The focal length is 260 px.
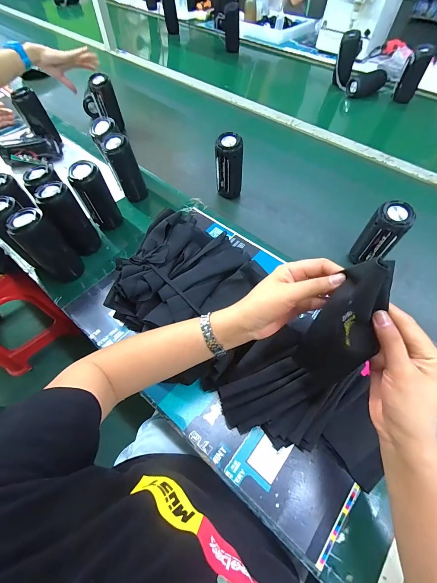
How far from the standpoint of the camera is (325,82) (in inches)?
44.63

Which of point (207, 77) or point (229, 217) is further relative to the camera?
point (207, 77)

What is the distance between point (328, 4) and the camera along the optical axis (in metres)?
0.991

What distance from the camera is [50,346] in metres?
1.072

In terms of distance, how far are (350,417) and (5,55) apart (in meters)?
1.113

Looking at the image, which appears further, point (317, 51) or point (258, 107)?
point (317, 51)

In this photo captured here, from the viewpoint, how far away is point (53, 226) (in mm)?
463

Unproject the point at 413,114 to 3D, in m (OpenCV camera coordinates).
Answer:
(0.744, -0.675, 0.997)

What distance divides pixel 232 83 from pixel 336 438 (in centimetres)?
163.3

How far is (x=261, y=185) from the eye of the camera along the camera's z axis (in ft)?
2.301

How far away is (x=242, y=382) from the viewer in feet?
1.293

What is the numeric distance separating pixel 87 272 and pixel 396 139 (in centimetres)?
125.0

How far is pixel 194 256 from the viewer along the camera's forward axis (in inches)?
18.51

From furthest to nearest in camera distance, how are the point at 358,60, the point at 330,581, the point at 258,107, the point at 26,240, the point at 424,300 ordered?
the point at 358,60
the point at 258,107
the point at 424,300
the point at 26,240
the point at 330,581

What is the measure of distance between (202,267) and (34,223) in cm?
28.4

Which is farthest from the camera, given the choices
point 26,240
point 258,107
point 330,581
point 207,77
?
point 207,77

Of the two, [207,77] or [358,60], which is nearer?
[358,60]

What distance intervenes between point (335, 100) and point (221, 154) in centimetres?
77.6

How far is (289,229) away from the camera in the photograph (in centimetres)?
63.9

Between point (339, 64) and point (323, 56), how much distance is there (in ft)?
0.788

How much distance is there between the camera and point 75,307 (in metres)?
0.515

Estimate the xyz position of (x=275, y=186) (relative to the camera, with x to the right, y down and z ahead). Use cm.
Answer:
(15.3, -28.1, 70.2)

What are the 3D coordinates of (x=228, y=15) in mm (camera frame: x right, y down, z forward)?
(39, -1067, 1014)
